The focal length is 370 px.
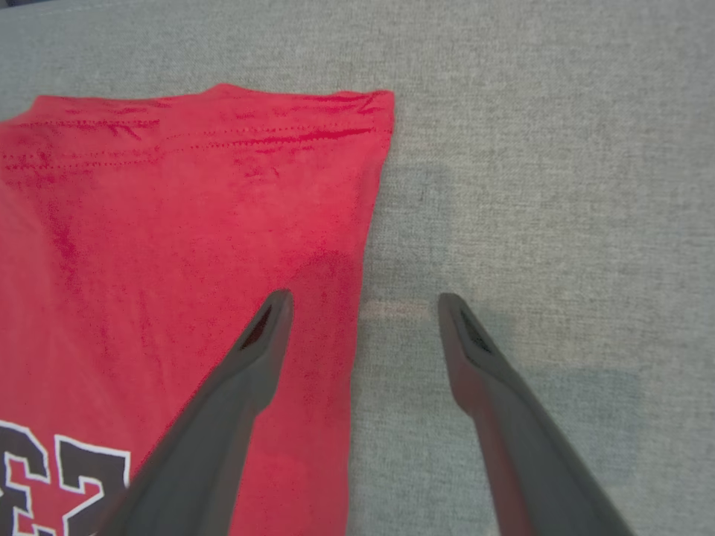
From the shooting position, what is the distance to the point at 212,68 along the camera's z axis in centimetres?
15.9

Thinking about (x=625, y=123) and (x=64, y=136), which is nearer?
(x=625, y=123)

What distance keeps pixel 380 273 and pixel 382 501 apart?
0.09 meters

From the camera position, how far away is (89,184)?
164mm

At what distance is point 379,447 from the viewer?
148mm

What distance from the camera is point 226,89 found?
156mm

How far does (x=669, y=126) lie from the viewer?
0.14 meters

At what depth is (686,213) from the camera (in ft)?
0.44

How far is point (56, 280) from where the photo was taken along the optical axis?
0.16 m

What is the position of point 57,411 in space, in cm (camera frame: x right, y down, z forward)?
(-14.0, 6.7, 16.3)

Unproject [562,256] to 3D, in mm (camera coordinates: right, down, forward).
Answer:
(77, -4, 138)

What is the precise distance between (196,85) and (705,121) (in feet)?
0.68

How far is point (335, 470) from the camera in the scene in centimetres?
15.4

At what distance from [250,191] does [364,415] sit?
105 millimetres

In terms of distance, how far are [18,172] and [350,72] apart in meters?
0.16

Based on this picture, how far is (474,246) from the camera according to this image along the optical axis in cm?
14.1

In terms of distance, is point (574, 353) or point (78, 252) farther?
point (78, 252)

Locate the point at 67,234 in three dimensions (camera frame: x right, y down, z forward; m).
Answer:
(-0.135, -0.015, 0.164)

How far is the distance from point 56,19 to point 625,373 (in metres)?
0.31

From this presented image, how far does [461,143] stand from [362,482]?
5.61 inches
